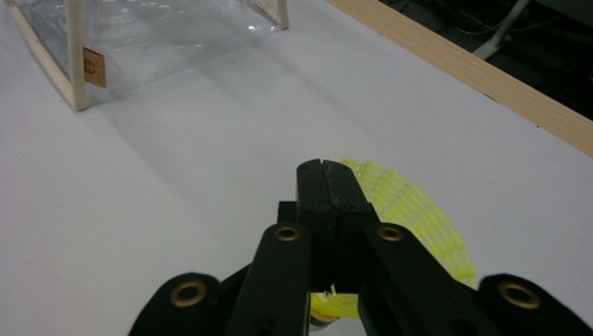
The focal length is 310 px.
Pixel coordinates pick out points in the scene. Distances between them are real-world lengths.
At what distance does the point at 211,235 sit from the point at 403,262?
18.5cm

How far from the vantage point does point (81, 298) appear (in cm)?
19.8

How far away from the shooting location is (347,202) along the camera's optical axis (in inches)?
3.37

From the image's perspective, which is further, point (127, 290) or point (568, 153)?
point (568, 153)

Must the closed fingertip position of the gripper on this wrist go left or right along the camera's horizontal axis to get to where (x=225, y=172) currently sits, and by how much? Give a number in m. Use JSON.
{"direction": "left", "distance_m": 0.068}

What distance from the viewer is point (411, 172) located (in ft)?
0.878

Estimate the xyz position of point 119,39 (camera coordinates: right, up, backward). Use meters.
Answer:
(-0.196, 0.142, -0.335)

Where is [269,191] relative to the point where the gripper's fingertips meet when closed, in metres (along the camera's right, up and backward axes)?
(-0.031, -0.013, -0.137)

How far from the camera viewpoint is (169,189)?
244 millimetres

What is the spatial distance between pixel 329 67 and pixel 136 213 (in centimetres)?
23.9

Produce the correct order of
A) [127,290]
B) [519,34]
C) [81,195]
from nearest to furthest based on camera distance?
[127,290], [81,195], [519,34]

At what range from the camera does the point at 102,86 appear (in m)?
0.269

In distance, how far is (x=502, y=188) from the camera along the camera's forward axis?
26.5 cm

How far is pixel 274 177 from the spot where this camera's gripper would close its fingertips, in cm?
14.7

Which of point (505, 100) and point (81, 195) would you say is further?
point (505, 100)

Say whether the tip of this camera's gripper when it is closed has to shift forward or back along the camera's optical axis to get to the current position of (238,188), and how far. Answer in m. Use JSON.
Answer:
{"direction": "forward", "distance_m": 0.137}

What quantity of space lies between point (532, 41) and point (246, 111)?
1.773m

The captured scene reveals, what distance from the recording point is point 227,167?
25.9 cm

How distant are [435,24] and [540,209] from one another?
1.536 m

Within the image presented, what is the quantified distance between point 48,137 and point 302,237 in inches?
11.49

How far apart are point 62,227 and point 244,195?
5.28 inches

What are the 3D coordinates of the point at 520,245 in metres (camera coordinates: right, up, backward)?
(0.177, -0.062, -0.238)

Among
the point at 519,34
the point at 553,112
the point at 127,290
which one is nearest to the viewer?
the point at 127,290

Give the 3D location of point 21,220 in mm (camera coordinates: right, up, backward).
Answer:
(-202, -39, -222)

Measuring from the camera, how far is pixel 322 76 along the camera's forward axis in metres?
0.328

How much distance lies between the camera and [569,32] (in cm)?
145.6
